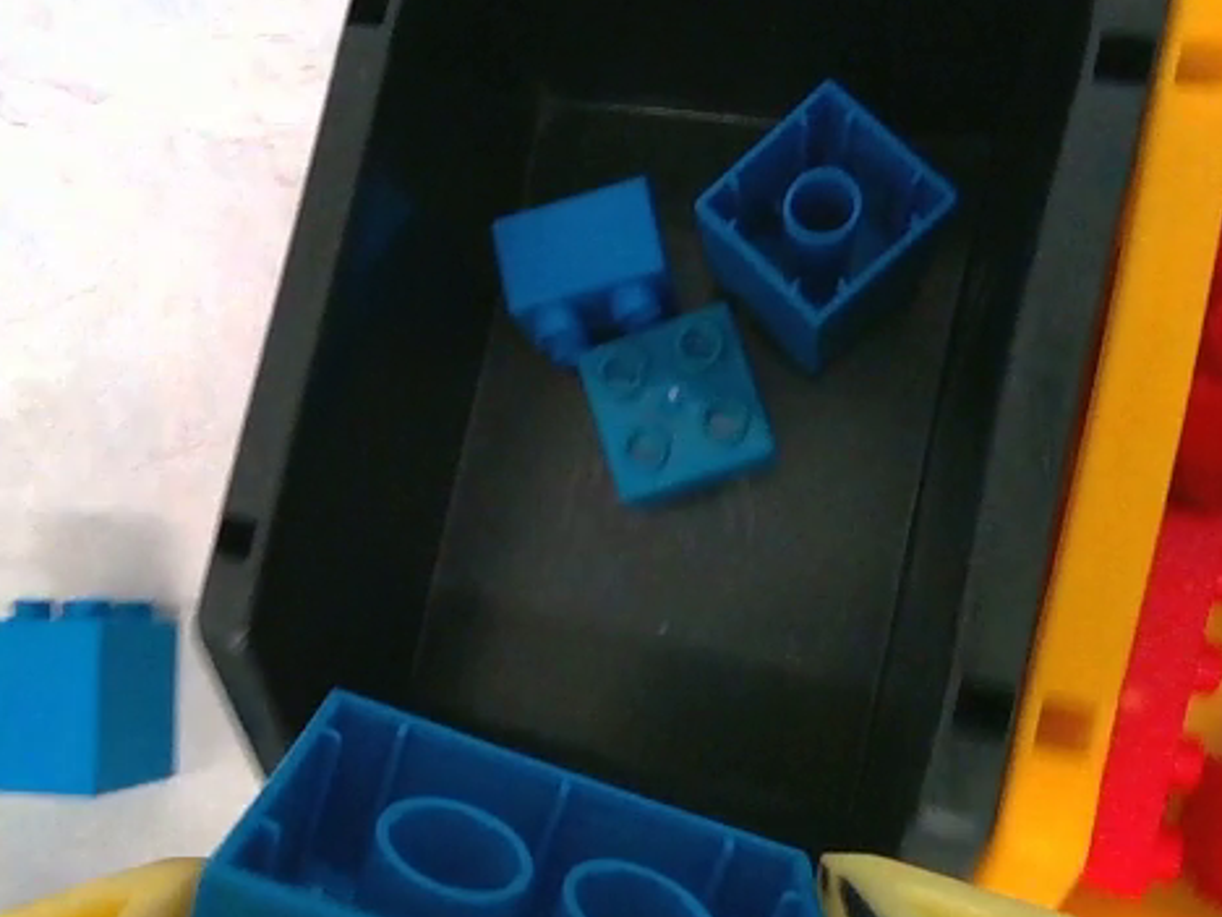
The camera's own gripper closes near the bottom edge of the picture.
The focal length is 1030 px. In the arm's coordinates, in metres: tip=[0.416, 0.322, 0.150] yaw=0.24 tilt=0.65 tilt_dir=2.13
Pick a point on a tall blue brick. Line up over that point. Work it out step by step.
Tall blue brick: at (82, 672)
Going straight down, the gripper lands at: (518, 913)
Gap right in the picture ≈ -0.122 m
Gap up in the picture ≈ 0.025 m
Picture right, in the arm's axes = (cos(yaw), sin(yaw)) = (cos(0.24), sin(0.24)) = (0.971, 0.238)
Picture up, in the arm's axes = (-sin(yaw), cos(yaw)) = (-0.238, 0.971)
Move = gap right · picture right + gap up · picture up = -0.122 · (0.971, 0.238) + 0.025 · (-0.238, 0.971) = (-0.124, -0.005) m
Goal = tip + move = (0.416, 0.322) + (-0.124, -0.005) = (0.292, 0.317) m
Distance to move = √((-0.124)² + (-0.005)²) = 0.124 m
Lined up before the move (within 0.02 m)? 0.124 ≥ 0.02, so no
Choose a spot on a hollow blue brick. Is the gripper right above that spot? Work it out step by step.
Hollow blue brick: at (818, 223)
Going straight down, the gripper lands at: (518, 913)
Gap right in the picture ≈ 0.037 m
Gap up in the picture ≈ 0.104 m
Picture right, in the arm's axes = (cos(yaw), sin(yaw)) = (cos(0.24), sin(0.24)) = (0.971, 0.238)
Picture up, in the arm's axes = (-sin(yaw), cos(yaw)) = (-0.238, 0.971)
Move = gap right · picture right + gap up · picture up = 0.037 · (0.971, 0.238) + 0.104 · (-0.238, 0.971) = (0.011, 0.110) m
Goal = tip + move = (0.416, 0.322) + (0.011, 0.110) = (0.427, 0.432) m
Distance to move = √(0.011² + 0.110²) = 0.111 m
Lined up (within 0.02 m)? 0.111 ≥ 0.02, so no
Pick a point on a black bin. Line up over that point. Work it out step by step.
Black bin: at (789, 651)
Going straight down, the gripper lands at: (518, 913)
Gap right in the picture ≈ 0.028 m
Gap up in the picture ≈ 0.026 m
Picture right, in the arm's axes = (cos(yaw), sin(yaw)) = (cos(0.24), sin(0.24)) = (0.971, 0.238)
Picture up, in the arm's axes = (-sin(yaw), cos(yaw)) = (-0.238, 0.971)
Move = gap right · picture right + gap up · picture up = 0.028 · (0.971, 0.238) + 0.026 · (-0.238, 0.971) = (0.021, 0.032) m
Goal = tip + move = (0.416, 0.322) + (0.021, 0.032) = (0.437, 0.354) m
Distance to move = √(0.021² + 0.032²) = 0.038 m
Lined up before the move (within 0.02 m)? 0.038 ≥ 0.02, so no
